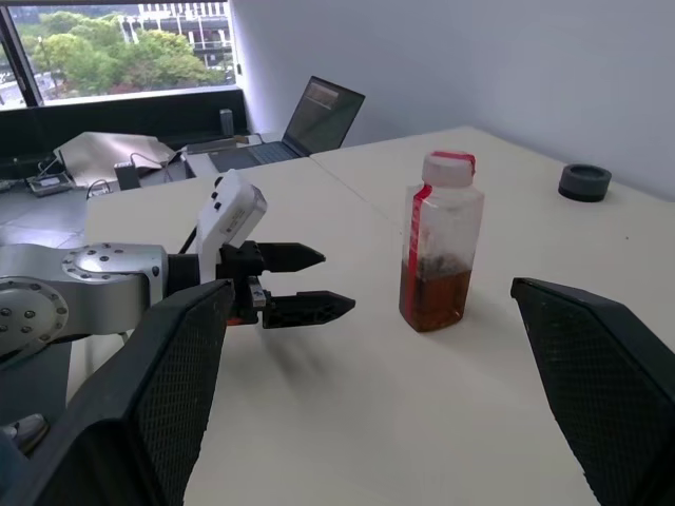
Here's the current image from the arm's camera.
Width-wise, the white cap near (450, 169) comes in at 2.5 centimeters.
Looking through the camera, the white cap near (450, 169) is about 29.6 centimeters away.
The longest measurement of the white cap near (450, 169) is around 3.7 centimeters.
